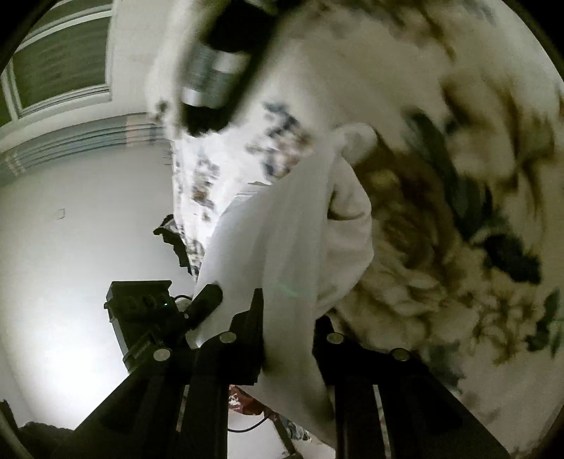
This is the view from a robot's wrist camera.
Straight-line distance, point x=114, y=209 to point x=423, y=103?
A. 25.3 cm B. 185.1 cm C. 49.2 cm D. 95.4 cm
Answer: B.
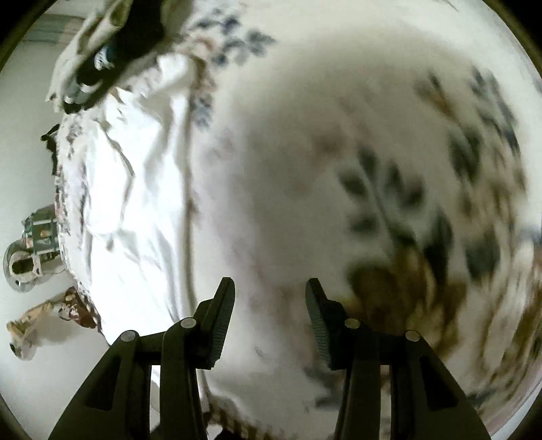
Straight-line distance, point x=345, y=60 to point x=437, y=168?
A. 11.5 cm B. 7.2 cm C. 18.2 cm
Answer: A.
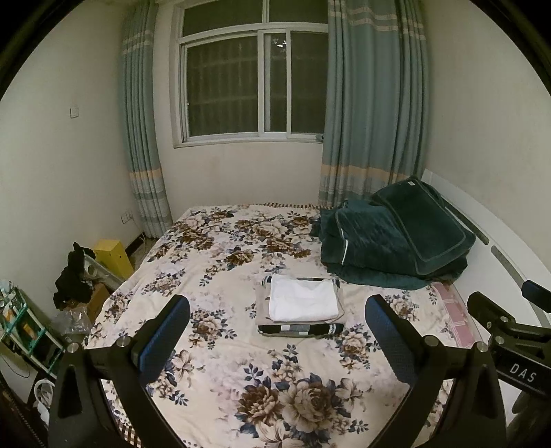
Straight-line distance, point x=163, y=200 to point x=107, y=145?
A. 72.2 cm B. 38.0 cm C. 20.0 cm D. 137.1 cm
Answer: A.
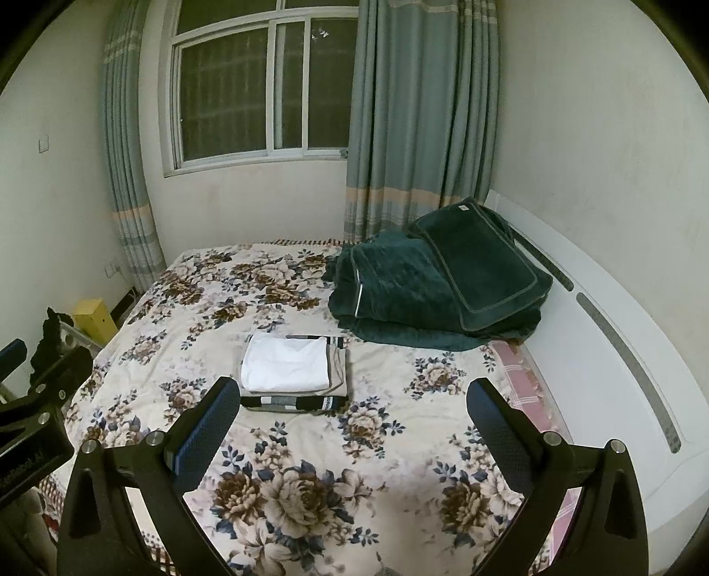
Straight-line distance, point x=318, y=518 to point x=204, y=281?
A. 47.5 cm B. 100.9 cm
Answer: B.
